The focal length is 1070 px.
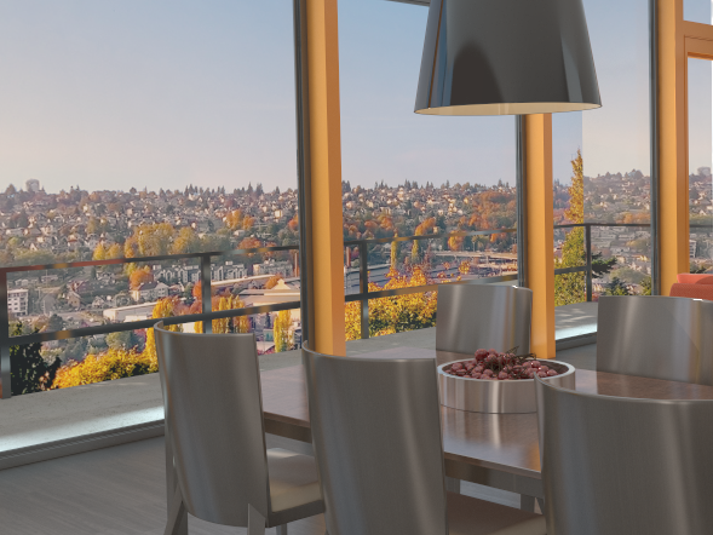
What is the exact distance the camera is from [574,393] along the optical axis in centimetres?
214

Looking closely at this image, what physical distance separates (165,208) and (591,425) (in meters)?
4.25

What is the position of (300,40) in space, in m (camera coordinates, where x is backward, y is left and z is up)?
(-6.63, 0.35, 1.41)

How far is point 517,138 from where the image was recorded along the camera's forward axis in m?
8.21

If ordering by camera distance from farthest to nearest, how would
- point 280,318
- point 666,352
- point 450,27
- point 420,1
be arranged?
point 420,1, point 280,318, point 666,352, point 450,27

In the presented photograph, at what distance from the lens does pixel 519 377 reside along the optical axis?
3233mm

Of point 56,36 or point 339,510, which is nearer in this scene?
point 339,510

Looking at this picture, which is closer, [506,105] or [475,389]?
[475,389]

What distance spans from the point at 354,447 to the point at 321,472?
7.8 inches

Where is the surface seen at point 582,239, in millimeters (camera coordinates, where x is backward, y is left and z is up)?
(-8863, -1874, 236)

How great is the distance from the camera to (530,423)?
300cm

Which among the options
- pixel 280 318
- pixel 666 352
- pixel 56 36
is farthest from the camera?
pixel 280 318

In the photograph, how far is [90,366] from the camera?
5754 mm

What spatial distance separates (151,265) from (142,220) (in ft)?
0.84

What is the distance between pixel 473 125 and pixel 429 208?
2.57ft

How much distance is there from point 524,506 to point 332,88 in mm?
3669

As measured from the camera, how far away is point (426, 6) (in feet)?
24.4

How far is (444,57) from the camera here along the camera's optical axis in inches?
121

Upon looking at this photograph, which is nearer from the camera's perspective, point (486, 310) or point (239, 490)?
point (239, 490)

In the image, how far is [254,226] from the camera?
21.3 ft

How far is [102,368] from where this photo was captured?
580 centimetres

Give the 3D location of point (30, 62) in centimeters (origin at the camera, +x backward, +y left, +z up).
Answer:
(-544, 165, 104)

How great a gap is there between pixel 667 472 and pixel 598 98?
54.5 inches
